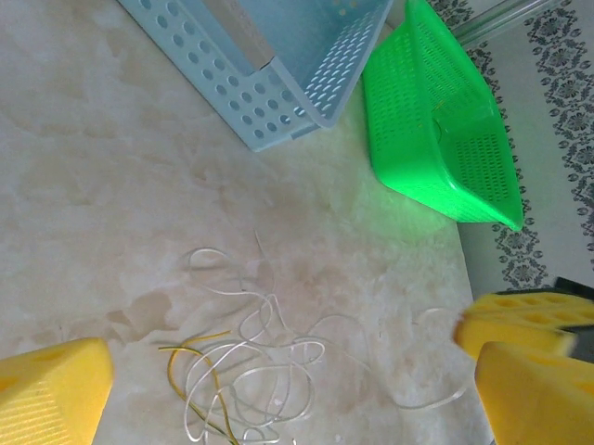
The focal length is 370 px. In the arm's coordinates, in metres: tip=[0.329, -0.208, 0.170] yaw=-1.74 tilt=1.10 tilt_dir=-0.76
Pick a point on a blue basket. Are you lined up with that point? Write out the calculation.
Blue basket: at (320, 41)
Going straight down, the gripper lands at: (77, 360)
Offset right in the image ~ 0.186 m
Offset up in the image ~ 0.361 m
Image right, in the arm's axes = (cos(yaw), sin(yaw)) = (cos(-1.74), sin(-1.74)) = (-0.168, -0.986)
Image up, in the arm's axes = (-sin(yaw), cos(yaw)) = (0.986, -0.168)
Move = offset right * image right + offset up * image up = 0.186 * (-0.168, -0.986) + 0.361 * (0.986, -0.168) = (0.325, -0.244) m
New position = tip + move = (0.329, -0.208) + (0.325, -0.244) = (0.654, -0.452) m
Distance to move = sqrt(0.325**2 + (-0.244)**2) = 0.406 m
Lined up (within 0.02 m)? 0.406 >= 0.02, so no
